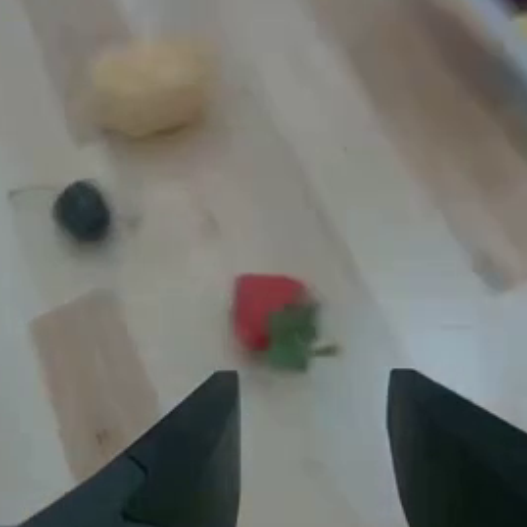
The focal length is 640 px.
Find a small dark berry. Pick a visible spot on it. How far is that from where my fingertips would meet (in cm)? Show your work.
Where the fingertips would meet: at (316, 393), depth ≈ 10.9 cm
Small dark berry: at (81, 208), depth ≈ 26.6 cm
Ahead = object depth − fingertip depth = 26.6 − 10.9 = 15.7 cm
Right of the fingertips ≈ -8.3 cm
Down from the fingertips ≈ -5.0 cm
Total distance = √(ahead² + right² + down²) = √(15.7² + (-8.3)² + (-5.0)²) = 18.4 cm
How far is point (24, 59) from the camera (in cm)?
32.9
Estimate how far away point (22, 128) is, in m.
0.31
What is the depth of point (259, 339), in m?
0.23
